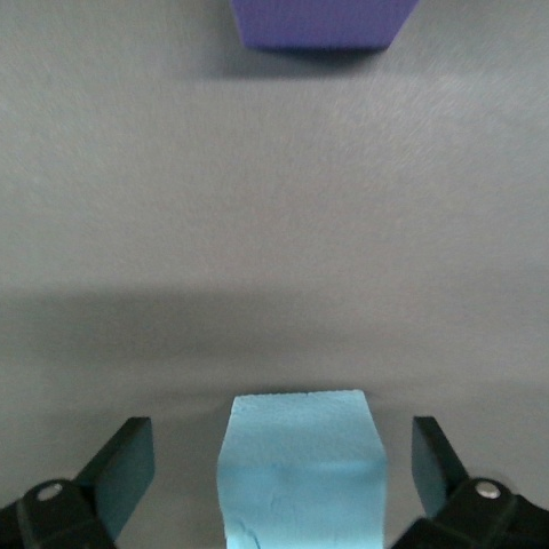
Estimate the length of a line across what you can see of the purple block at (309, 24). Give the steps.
Physical size ~ 6.0 cm
Endpoints: (237, 24), (402, 24)
Size in the image = 402 - 237 = 165 px
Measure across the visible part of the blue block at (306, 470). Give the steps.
Physical size ~ 5.5 cm
Endpoints: (219, 470), (386, 470)
Size in the image = 386 - 219 = 167 px
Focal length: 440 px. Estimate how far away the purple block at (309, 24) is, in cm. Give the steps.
Depth = focal length * physical size / size in the image = 440 * 6.0 / 165 = 16.0 cm
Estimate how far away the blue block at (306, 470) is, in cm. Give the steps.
Depth = focal length * physical size / size in the image = 440 * 5.5 / 167 = 14.5 cm
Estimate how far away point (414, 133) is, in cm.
19.0
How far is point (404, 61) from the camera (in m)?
0.186
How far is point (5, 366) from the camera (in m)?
0.198
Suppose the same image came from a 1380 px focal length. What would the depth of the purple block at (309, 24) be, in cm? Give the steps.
Depth = focal length * physical size / size in the image = 1380 * 6.0 / 165 = 50.2 cm
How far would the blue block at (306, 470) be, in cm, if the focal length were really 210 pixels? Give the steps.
Depth = focal length * physical size / size in the image = 210 * 5.5 / 167 = 6.9 cm
